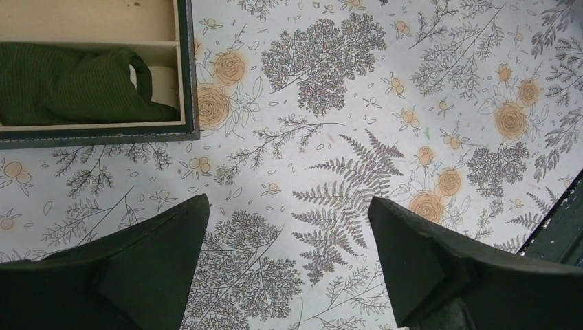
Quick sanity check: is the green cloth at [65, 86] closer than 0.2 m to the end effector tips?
yes
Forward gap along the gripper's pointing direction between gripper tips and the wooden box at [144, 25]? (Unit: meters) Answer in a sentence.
The remaining forward travel before the fingers are even with the wooden box is 0.171 m.
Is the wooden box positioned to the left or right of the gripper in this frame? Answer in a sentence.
To reach the wooden box, the hand has to go left.
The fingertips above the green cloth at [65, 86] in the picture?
No.
